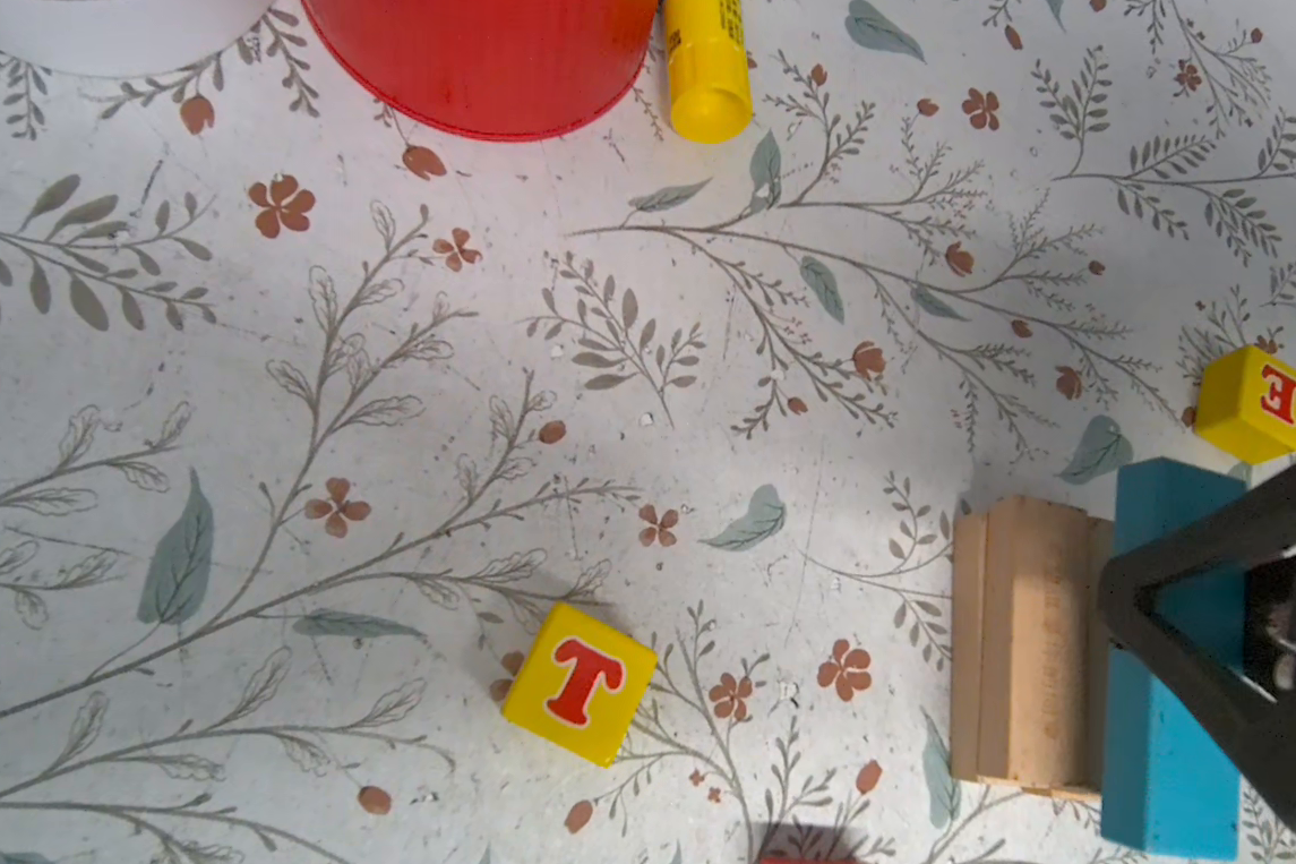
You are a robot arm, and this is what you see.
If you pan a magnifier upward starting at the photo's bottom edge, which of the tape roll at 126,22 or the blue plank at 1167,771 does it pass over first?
the blue plank
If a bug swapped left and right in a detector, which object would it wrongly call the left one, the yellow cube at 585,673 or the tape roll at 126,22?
the yellow cube
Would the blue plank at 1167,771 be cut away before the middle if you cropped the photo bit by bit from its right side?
yes
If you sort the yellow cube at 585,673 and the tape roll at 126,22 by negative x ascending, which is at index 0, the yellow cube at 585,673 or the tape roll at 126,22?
the yellow cube
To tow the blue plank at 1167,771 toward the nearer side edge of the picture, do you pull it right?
yes
